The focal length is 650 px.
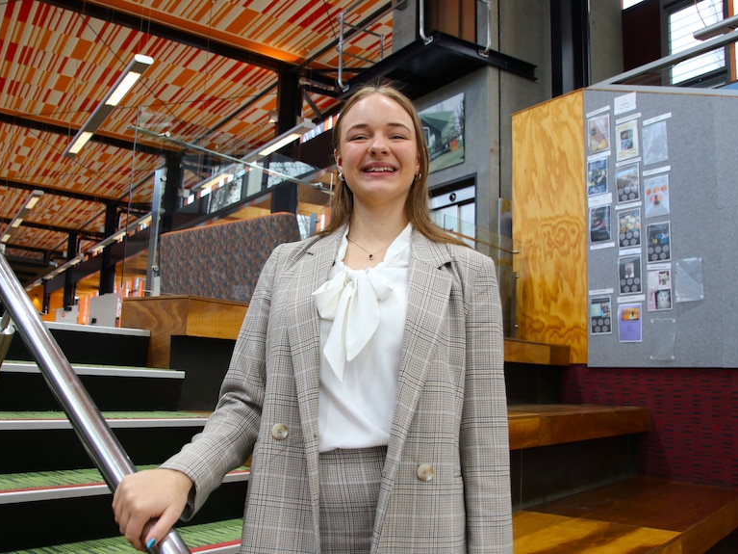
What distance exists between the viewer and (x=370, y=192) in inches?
42.1

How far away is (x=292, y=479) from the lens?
0.94 meters

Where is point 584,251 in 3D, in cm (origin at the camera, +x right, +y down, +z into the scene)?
(130, -15, 392)

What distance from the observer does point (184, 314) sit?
8.44 feet

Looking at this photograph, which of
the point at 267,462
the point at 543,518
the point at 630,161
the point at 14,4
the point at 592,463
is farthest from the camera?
the point at 14,4

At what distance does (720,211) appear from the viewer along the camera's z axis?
3.35 meters

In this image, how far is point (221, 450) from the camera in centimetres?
93

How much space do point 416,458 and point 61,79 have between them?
31.5 feet

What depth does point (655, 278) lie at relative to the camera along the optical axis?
3567 millimetres

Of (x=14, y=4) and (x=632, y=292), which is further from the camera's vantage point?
(x=14, y=4)

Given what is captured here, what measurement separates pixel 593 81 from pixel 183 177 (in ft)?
11.6

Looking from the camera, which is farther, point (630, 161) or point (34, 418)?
point (630, 161)

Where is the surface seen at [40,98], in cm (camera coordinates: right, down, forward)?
(-478, -260, 962)

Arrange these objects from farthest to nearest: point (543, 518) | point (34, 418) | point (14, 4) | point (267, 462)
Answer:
point (14, 4) → point (543, 518) → point (34, 418) → point (267, 462)

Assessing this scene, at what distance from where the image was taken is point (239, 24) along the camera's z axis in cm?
774

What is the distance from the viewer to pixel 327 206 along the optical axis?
175 inches

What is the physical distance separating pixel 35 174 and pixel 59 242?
7951mm

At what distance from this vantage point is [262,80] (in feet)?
30.3

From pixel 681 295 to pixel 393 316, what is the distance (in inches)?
116

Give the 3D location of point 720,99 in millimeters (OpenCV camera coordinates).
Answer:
(1843, -929, 3403)

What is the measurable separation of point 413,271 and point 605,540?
153 centimetres

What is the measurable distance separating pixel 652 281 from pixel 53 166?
1200 cm

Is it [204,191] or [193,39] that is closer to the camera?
[204,191]
